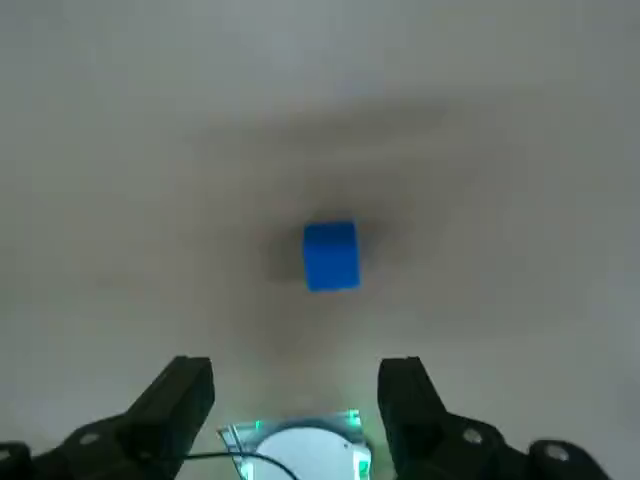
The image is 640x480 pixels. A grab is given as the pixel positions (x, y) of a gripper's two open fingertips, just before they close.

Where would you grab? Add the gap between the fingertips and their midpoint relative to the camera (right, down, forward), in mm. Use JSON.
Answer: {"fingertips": [[295, 255], [367, 250]], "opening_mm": 70, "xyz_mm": [8, 8, 375]}

